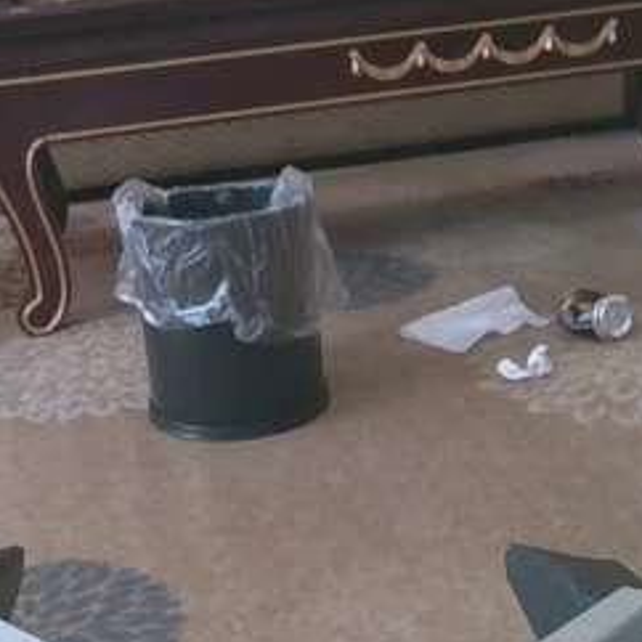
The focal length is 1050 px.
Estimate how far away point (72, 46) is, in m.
1.598
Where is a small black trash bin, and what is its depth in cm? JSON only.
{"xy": [229, 279], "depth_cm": 116.7}
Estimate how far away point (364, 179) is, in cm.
273.7
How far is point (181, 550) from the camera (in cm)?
99.4
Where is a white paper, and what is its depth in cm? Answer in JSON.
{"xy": [465, 324], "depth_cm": 149.2}
